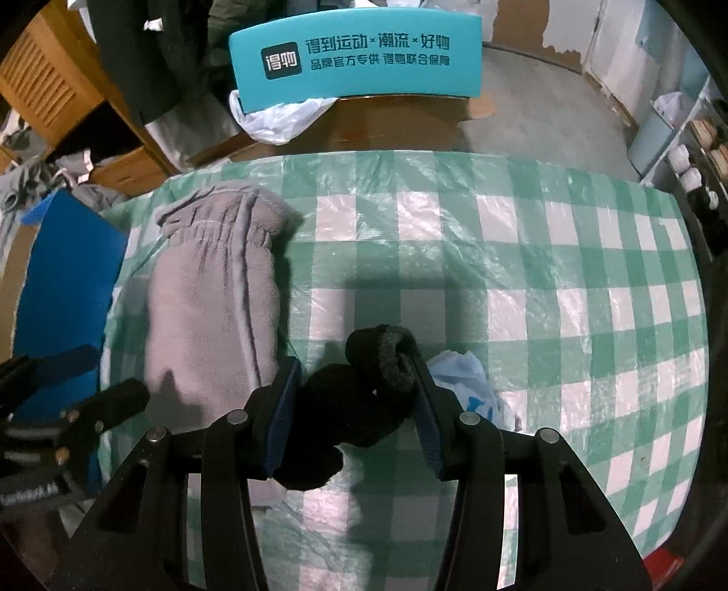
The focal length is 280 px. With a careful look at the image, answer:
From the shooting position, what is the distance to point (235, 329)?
0.480 feet

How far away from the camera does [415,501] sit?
0.141 m

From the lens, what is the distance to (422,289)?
180 millimetres

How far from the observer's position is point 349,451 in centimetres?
15.7

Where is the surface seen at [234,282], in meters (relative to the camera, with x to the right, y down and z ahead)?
(-0.065, -0.007, 0.146)

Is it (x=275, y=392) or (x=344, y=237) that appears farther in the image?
(x=344, y=237)

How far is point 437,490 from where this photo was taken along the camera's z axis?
142mm

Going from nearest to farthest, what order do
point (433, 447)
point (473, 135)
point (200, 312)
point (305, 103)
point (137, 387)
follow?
point (433, 447)
point (137, 387)
point (200, 312)
point (305, 103)
point (473, 135)

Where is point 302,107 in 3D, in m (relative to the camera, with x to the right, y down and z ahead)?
(-0.068, -0.253, 0.317)

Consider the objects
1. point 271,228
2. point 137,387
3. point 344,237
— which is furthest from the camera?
point 344,237

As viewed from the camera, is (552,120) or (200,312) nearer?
(200,312)

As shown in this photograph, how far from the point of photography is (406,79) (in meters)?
0.289

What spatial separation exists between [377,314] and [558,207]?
167mm

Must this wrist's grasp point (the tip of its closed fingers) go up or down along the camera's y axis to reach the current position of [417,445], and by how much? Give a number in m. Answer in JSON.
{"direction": "down", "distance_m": 0.058}

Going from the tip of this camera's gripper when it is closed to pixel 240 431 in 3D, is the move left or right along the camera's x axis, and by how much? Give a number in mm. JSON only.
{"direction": "left", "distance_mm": 34}

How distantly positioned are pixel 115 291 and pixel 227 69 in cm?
42.7

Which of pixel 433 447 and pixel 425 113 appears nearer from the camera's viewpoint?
pixel 433 447

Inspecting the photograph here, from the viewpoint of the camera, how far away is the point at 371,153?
19.2 centimetres

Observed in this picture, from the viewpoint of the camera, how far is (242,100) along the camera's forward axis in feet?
1.028

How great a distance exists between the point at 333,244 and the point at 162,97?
1.584ft

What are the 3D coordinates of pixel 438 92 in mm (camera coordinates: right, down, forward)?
(119, -278, 301)

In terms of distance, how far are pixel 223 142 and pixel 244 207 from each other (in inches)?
24.39

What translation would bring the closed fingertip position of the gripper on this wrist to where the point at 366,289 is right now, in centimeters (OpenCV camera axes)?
(0.8, -4.0, 5.6)

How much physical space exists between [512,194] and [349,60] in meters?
0.275

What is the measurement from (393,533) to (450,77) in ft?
1.589

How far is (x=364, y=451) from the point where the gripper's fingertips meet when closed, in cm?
6.9

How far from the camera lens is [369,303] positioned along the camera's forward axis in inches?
7.20
